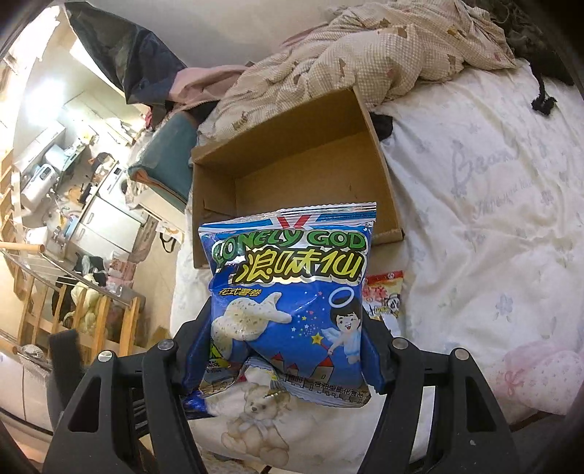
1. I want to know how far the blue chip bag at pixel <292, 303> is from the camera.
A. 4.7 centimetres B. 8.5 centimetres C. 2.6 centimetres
B.
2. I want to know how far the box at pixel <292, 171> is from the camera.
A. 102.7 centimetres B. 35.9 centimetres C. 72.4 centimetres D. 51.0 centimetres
B.
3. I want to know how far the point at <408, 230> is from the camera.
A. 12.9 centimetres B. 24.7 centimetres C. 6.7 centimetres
B.
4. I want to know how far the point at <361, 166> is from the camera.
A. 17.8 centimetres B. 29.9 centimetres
B.
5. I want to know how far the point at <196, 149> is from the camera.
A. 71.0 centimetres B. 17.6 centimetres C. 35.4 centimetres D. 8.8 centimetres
C.
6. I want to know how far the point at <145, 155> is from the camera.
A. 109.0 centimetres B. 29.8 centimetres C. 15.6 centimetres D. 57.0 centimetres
D.
